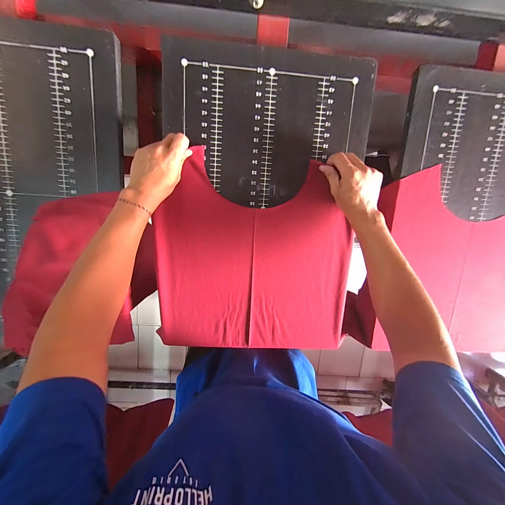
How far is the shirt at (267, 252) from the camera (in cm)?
45.5
